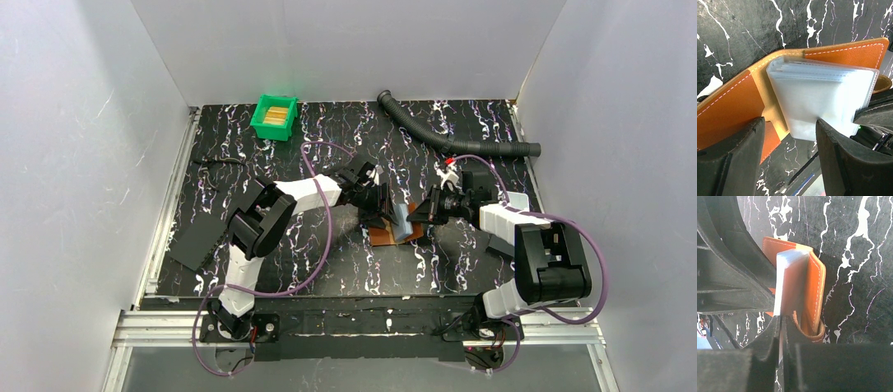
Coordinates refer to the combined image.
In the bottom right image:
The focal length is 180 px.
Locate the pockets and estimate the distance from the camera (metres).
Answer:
(784, 277), 0.137 metres

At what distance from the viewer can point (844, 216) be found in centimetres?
15.2

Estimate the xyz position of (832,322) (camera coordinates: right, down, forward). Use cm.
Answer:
(3.7, 2.9, 18.1)

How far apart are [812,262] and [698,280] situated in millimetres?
102

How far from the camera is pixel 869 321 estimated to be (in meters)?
0.152

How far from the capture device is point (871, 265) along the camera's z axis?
0.469 feet

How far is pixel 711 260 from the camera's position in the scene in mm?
146

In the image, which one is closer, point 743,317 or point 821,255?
point 821,255

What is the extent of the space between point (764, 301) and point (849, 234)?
0.314ft

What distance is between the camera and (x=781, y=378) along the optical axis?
0.266ft

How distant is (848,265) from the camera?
0.157 m

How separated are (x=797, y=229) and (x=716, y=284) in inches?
4.03

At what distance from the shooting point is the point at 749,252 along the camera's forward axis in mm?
181

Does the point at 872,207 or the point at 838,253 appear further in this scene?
the point at 838,253

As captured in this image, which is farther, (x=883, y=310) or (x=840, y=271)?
(x=840, y=271)

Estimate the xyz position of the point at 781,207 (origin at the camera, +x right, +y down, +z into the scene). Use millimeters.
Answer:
(-16, -101, 205)

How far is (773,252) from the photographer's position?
21.6 centimetres

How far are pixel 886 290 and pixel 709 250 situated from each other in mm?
143
